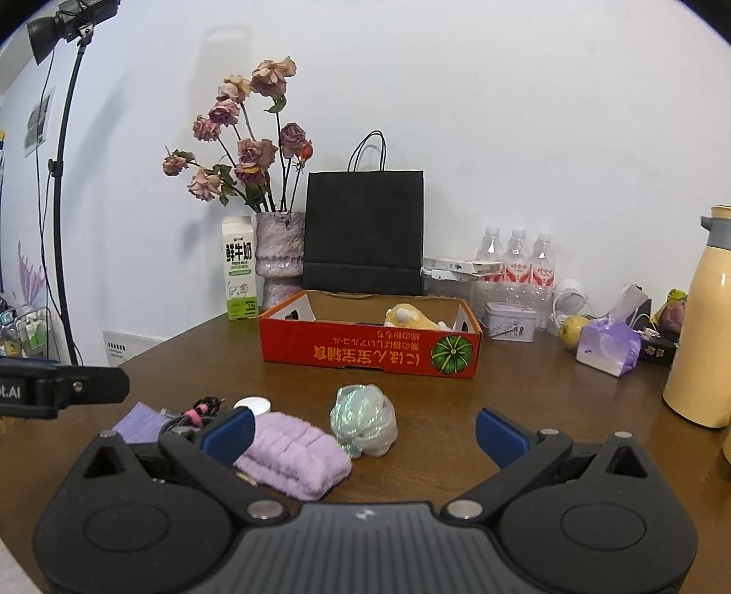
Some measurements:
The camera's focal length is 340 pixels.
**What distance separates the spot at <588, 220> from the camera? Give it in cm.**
66.8 centimeters

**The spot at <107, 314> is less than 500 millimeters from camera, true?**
Nope

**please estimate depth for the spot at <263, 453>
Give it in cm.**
24.7 centimeters

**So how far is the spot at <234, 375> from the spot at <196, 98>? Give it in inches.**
35.7 inches

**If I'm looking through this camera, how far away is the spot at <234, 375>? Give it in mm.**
475 millimeters

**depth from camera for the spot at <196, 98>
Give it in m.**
0.775 meters

